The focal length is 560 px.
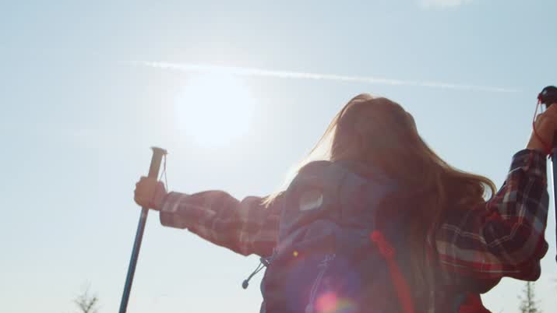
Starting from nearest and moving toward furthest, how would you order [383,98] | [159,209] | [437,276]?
[437,276] → [383,98] → [159,209]

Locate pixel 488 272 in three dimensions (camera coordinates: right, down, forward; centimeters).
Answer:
(72, 40, 191)

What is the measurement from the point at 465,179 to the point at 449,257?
13.3 inches

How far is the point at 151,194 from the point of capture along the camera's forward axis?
10.8 ft

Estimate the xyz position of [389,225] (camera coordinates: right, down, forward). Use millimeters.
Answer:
(363, 226, 1821)

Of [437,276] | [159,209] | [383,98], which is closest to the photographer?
[437,276]

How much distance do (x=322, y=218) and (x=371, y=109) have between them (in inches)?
21.6

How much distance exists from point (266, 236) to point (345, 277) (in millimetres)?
823

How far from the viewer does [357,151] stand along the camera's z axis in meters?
2.13

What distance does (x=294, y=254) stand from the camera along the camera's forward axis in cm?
190

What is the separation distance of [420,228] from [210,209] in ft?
4.16

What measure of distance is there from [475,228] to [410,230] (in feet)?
0.88

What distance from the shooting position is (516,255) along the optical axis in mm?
1874

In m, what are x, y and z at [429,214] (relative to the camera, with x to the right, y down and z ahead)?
(0.51, 0.20, 1.90)

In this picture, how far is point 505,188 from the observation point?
201 centimetres

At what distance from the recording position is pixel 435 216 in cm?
192

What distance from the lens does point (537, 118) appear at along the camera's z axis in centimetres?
234

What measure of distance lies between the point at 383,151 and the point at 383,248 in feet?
1.48

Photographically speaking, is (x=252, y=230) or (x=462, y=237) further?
(x=252, y=230)

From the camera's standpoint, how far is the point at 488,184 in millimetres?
2185

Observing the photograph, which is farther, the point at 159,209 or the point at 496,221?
the point at 159,209

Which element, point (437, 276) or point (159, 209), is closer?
point (437, 276)

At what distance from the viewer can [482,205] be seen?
80.4 inches
